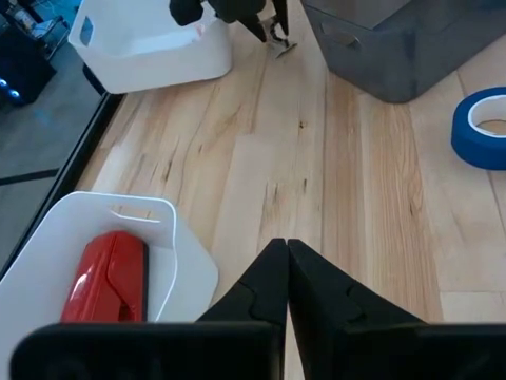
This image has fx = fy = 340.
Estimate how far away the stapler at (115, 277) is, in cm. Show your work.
Real span ≈ 5.6 cm
Opposite edges: (75, 277), (147, 277)
Span in pixels = 147 - 75 = 72 px
Depth = focal length * real span / span in pixels = 340 * 5.6 / 72 = 26.4 cm
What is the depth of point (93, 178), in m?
0.434
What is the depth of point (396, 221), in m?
0.252
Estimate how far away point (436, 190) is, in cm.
25.3
